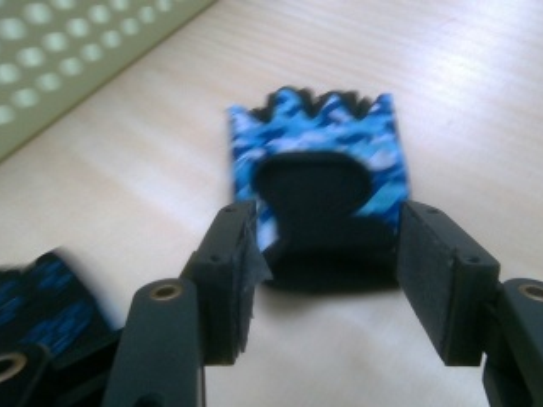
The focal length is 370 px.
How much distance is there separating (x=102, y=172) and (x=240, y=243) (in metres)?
0.15

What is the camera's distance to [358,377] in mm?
139

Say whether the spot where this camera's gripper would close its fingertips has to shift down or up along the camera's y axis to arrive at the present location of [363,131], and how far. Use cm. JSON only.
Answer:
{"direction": "up", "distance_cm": 4.4}

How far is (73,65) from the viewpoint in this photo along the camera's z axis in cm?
21.6

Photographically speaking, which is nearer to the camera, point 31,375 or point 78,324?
point 31,375

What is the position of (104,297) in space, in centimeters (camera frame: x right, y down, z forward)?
(-7.2, 4.1, 16.4)

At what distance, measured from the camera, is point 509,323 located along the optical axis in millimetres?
60

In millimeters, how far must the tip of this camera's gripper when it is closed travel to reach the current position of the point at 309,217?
48

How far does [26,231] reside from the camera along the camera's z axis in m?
0.18

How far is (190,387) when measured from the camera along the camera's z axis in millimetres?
50

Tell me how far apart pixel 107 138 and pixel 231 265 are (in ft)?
0.56

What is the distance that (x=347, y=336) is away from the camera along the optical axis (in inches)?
5.78

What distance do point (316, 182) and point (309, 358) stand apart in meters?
0.08

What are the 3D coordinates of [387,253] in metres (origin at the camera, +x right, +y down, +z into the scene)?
(0.048, 0.020, 0.148)

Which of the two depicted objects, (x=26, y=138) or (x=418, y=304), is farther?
(x=26, y=138)

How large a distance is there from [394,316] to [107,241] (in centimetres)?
13.4

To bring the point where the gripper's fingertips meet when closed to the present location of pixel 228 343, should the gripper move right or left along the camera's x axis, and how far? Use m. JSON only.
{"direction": "left", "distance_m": 0.024}

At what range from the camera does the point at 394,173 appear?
0.17 meters

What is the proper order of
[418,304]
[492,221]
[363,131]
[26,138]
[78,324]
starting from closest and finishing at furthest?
[418,304] < [78,324] < [492,221] < [363,131] < [26,138]

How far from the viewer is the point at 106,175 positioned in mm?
200

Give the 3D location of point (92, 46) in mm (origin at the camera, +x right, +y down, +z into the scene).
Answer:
(-104, -91, 219)

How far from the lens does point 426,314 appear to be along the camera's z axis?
8.3 centimetres

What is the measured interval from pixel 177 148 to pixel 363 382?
0.487ft

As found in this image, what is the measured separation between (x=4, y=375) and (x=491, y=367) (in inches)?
3.21

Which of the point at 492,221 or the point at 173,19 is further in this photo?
the point at 173,19

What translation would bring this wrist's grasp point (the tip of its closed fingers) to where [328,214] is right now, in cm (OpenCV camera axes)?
(1.0, -0.2, 5.0)

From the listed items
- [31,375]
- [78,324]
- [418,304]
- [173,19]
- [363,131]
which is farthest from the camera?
[173,19]
